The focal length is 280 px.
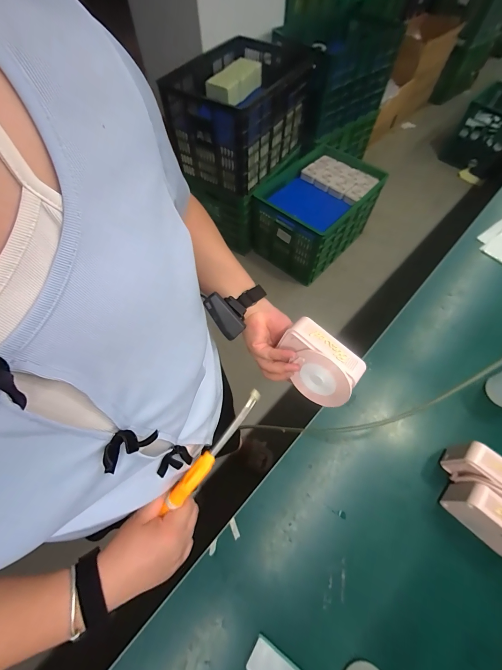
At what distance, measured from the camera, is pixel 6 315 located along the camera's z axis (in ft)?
0.545

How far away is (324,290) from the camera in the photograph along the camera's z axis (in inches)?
73.12

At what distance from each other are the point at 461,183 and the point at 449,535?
233.6 centimetres

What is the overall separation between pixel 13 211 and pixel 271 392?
127.5cm

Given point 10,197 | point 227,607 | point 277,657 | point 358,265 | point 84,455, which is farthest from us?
point 358,265

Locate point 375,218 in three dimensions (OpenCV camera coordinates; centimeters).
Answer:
(82.7, -77.4, 185.9)

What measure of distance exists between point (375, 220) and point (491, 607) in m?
1.892

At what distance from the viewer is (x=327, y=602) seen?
1.538ft

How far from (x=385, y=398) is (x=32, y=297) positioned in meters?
0.658

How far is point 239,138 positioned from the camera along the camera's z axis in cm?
119.5

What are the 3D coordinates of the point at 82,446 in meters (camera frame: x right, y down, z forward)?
(-0.127, 0.084, 0.212)

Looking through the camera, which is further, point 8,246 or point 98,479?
point 98,479

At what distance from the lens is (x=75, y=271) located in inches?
7.33

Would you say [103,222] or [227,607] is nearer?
[103,222]

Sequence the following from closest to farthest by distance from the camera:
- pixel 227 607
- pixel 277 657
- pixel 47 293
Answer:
pixel 47 293 → pixel 277 657 → pixel 227 607

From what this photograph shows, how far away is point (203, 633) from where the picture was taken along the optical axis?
45.7 centimetres

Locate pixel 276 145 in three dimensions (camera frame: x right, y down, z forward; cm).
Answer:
(13.4, -97.6, 144.4)

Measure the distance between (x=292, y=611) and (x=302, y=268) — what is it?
140.4 centimetres

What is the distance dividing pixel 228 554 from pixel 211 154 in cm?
152.4

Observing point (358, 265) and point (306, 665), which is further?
point (358, 265)

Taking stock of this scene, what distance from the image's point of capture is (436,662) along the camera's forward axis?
1.362ft

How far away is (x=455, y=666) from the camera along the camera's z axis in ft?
1.369

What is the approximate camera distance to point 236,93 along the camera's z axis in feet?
4.598
